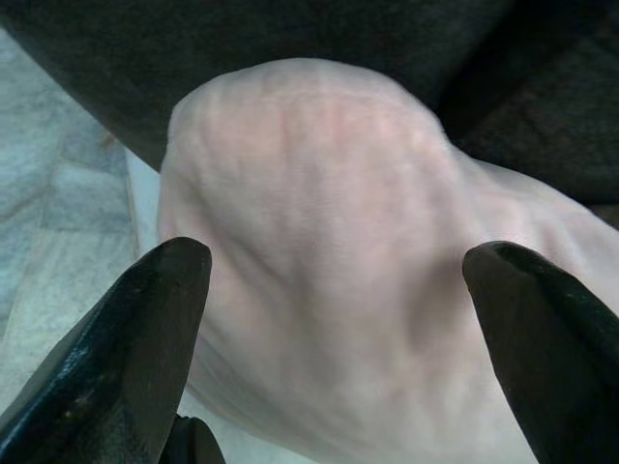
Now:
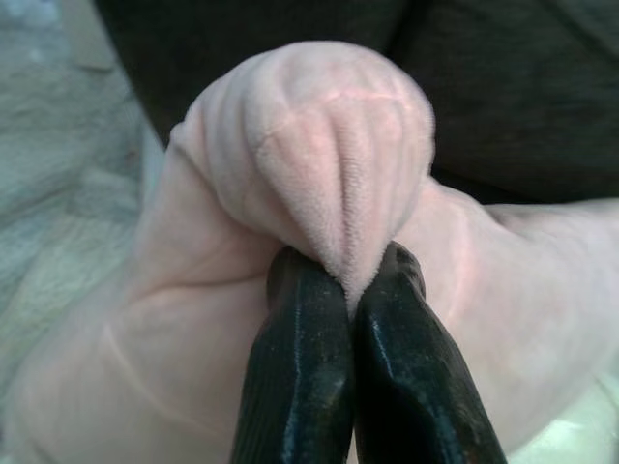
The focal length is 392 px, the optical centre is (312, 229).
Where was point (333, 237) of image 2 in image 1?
moved
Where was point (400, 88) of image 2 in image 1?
moved
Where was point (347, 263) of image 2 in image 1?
moved
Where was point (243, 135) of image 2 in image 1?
moved
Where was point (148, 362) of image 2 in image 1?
out of view
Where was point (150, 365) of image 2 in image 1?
out of view
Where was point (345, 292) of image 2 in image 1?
moved
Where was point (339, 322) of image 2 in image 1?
on the gripper
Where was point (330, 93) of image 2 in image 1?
moved
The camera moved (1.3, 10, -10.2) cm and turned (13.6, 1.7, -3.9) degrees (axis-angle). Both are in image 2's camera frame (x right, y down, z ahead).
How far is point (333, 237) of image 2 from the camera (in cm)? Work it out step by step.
Same point in image 1: it moved, so can't triangulate
Depth ≈ 6.9 cm
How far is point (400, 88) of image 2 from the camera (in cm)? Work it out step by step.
Same point in image 1: it moved, so can't triangulate
Depth ≈ 7.8 cm
